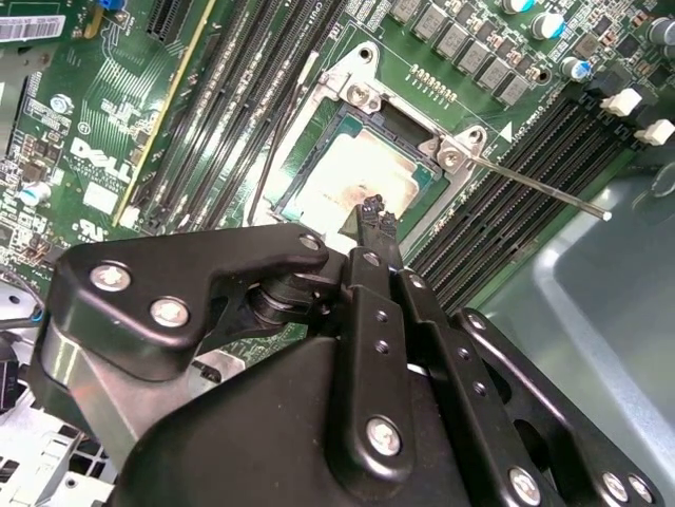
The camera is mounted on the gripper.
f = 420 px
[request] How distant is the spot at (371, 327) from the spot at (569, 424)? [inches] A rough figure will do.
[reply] 2 inches
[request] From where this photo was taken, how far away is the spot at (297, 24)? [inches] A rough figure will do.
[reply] 6 inches
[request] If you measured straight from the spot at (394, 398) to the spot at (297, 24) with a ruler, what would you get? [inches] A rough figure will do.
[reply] 5 inches
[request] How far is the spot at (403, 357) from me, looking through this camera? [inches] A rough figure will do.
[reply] 3 inches
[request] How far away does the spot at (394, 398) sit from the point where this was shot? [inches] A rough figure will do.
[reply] 3 inches
